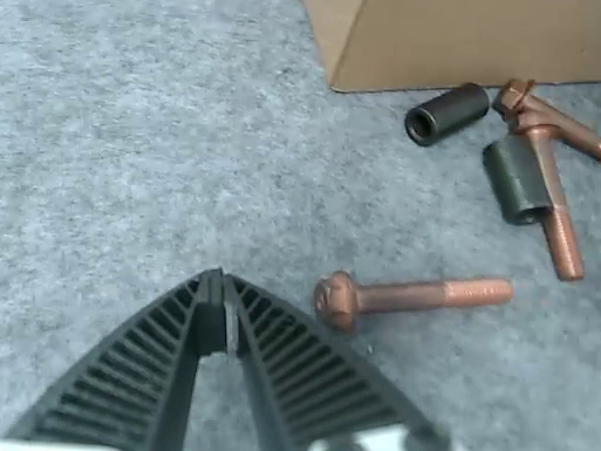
[request] Which direction, left or right, in the image should the lone bolt at (410, 298) be carried to place it onto the sleeved bolt at (525, 180)?
[reply] right
[request] To keep a tool well away from the lone bolt at (410, 298), on which side of the sleeved bolt at (525, 180) should it wait, left or right in the image?
[reply] right
[request] To centre the cardboard box at (469, 19) in a zoomed-in view, which direction should the view window pan, left or right?
[reply] right
